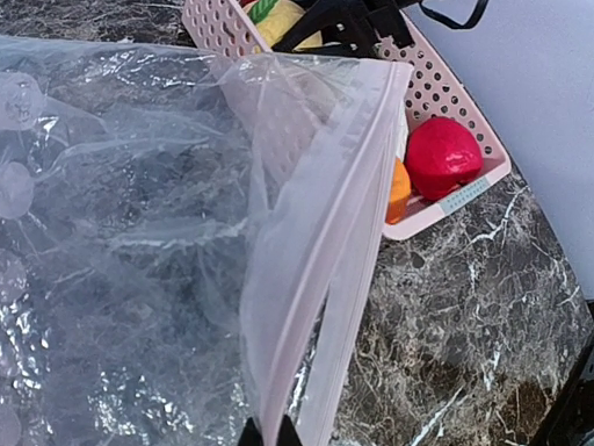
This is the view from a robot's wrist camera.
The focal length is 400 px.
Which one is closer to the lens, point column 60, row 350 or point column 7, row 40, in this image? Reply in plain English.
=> Point column 60, row 350 is closest.
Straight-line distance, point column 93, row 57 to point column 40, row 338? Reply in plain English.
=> Looks like 246 millimetres.
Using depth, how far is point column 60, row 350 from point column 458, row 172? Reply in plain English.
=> That's roughly 332 millimetres.
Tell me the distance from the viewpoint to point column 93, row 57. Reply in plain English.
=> I'd estimate 306 millimetres.
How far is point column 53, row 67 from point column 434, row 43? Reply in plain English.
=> The distance is about 578 millimetres.
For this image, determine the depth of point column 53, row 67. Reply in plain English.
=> The depth is 291 millimetres.
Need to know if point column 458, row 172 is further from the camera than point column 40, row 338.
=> yes
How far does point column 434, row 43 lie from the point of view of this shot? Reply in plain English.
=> It's 608 millimetres away.
